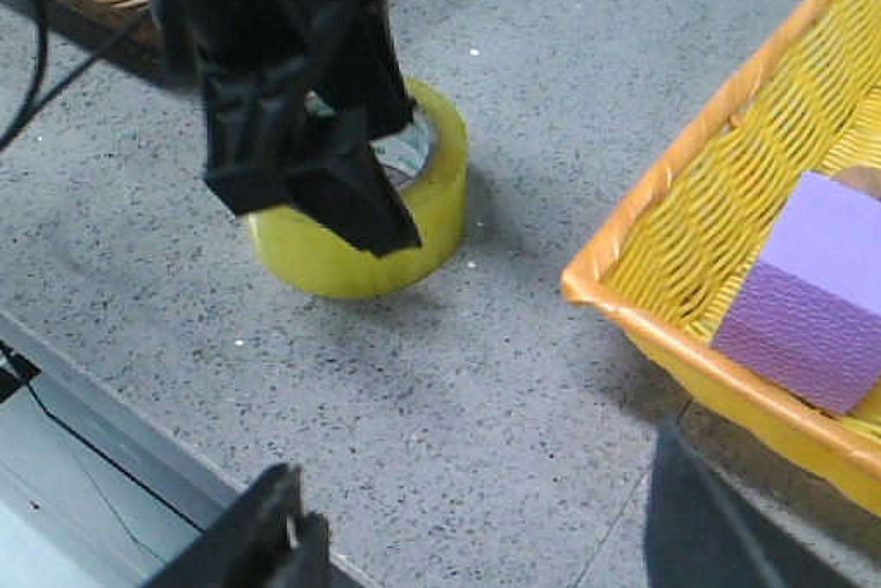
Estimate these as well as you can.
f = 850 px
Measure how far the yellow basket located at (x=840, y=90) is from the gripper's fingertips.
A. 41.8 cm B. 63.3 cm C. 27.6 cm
A

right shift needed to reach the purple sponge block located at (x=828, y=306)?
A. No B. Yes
B

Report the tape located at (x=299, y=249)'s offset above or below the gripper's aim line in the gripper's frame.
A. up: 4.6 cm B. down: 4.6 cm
B

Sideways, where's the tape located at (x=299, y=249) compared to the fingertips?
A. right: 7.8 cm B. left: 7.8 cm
B

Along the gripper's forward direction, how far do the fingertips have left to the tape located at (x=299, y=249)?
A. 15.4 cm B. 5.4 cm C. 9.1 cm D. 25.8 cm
D

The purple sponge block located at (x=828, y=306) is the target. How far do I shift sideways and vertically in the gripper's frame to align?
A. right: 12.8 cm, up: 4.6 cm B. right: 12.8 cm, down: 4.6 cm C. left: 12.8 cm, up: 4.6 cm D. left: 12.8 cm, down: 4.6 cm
B

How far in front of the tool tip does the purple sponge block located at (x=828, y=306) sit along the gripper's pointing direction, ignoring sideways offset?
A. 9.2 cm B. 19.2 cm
B

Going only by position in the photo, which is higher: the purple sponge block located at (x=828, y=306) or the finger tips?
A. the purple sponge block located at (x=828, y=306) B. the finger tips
A

